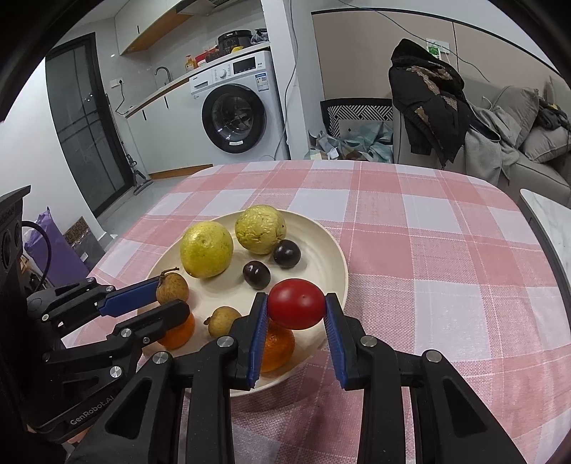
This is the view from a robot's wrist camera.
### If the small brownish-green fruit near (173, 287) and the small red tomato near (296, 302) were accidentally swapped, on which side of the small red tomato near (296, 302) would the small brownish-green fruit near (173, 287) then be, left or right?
Right

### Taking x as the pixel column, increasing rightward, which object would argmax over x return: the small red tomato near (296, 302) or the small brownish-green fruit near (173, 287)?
The small red tomato

